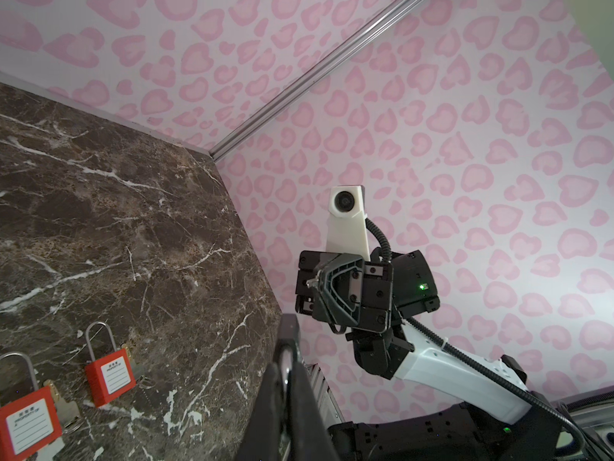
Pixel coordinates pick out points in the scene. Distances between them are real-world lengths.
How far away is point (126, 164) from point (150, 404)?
38.7 cm

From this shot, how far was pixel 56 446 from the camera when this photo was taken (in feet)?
0.747

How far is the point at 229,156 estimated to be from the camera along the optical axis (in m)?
0.867

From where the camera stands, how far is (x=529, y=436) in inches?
13.97

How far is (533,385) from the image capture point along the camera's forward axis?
27.98 inches

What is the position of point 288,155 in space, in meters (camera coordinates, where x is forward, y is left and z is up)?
(0.821, 0.063, 0.222)

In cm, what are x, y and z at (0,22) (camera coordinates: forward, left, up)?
(30.0, 40.2, 25.6)

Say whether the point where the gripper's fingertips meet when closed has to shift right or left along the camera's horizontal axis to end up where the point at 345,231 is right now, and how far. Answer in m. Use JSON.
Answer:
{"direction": "right", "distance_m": 0.051}

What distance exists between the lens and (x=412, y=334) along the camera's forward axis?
0.368m

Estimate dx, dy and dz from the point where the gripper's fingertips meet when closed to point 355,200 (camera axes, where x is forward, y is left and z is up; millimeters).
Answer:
(192, -60, 81)

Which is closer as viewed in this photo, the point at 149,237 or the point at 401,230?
the point at 149,237

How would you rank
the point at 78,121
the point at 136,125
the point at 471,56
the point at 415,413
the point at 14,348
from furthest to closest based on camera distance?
the point at 415,413 > the point at 471,56 > the point at 136,125 > the point at 78,121 > the point at 14,348

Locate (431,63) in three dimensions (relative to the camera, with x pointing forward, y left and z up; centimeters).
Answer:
(71.4, -32.3, 41.2)

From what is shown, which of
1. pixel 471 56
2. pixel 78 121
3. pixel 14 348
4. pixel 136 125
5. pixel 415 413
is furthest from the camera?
pixel 415 413

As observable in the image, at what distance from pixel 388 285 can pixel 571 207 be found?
2.236ft

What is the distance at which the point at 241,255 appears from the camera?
69.9 cm

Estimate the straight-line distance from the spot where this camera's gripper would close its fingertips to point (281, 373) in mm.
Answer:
9

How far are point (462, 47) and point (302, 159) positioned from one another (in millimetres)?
481

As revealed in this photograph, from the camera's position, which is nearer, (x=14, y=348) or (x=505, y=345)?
(x=14, y=348)

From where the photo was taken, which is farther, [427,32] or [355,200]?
[427,32]

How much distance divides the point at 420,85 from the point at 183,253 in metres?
0.721

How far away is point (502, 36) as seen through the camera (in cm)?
67.6

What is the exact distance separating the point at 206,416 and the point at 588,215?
90.9 cm

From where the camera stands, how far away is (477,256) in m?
0.724

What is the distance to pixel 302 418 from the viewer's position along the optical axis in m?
0.067

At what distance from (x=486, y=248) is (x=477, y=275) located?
70 millimetres

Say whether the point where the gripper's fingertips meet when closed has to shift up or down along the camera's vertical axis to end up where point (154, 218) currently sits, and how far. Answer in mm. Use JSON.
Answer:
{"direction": "up", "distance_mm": 72}
